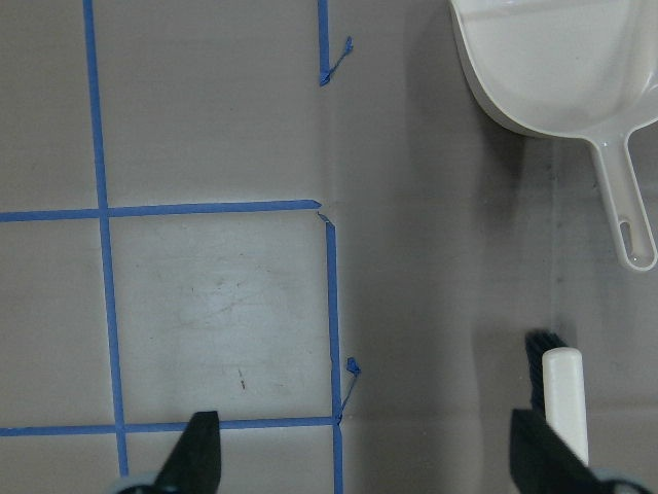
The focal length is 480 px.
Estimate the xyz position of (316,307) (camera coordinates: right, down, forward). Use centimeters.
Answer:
(-1.7, 6.3, 51.6)

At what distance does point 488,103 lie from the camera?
18.71 inches

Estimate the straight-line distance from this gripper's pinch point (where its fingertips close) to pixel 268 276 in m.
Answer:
0.363

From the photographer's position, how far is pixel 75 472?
1.745ft

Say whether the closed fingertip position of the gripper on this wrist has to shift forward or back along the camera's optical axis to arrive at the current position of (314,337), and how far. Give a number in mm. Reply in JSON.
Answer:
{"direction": "forward", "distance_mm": 359}

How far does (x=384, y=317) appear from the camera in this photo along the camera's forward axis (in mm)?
518

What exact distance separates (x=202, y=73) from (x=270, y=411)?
1.206 ft

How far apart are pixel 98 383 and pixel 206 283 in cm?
16.4

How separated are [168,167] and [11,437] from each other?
350 millimetres

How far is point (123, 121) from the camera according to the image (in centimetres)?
49.6

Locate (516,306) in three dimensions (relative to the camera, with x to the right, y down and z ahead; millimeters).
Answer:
(201, 62, 518)

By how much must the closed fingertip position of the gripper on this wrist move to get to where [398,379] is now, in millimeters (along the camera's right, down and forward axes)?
(61, 86, 364)

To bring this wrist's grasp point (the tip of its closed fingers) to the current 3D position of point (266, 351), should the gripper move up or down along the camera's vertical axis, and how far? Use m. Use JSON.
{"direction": "down", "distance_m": 0.054}

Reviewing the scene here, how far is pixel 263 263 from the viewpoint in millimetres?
512

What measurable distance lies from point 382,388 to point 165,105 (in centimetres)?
38.1

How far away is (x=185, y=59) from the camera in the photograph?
0.491 meters

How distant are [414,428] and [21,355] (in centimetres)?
44.0

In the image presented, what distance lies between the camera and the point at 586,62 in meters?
0.494

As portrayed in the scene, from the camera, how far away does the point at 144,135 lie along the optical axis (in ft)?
1.633

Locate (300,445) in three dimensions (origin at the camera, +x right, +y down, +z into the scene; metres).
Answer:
(-0.034, 0.218, 0.530)

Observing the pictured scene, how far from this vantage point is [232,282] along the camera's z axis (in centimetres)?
51.3

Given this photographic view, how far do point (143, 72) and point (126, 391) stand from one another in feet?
1.120
